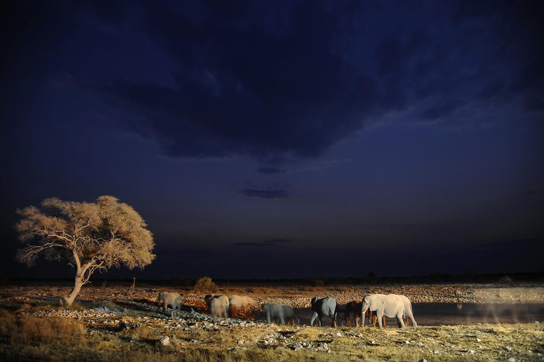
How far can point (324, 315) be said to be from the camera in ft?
75.6

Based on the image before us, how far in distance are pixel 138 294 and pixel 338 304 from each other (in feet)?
78.6

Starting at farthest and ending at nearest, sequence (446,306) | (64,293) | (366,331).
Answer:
(64,293) > (446,306) > (366,331)

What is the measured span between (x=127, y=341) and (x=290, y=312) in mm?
13359

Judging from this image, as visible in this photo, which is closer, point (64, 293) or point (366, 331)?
point (366, 331)

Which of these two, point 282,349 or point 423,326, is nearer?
point 282,349

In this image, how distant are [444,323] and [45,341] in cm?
2199

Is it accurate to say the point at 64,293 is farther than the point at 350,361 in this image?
Yes

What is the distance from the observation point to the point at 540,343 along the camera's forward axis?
1319cm

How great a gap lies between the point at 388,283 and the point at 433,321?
5928 cm

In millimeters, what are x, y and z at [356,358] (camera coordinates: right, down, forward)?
(2600, 5422, 10766)

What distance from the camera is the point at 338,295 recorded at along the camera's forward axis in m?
48.3

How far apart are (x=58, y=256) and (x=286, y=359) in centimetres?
1990

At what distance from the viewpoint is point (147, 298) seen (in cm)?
3525

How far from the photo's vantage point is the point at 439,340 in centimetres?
1406

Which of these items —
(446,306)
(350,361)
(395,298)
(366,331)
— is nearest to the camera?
(350,361)

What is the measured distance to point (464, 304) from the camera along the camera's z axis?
34.9 meters

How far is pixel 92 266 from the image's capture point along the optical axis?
77.5 feet

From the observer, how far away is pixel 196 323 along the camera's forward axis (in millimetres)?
18422

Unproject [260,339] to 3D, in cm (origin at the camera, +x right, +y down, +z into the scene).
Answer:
(-47, 629, 1396)

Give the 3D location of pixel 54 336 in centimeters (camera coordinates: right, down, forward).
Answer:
(-766, 546, 1237)

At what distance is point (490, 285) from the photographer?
58281 mm

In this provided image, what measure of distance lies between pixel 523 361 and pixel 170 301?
20562 mm
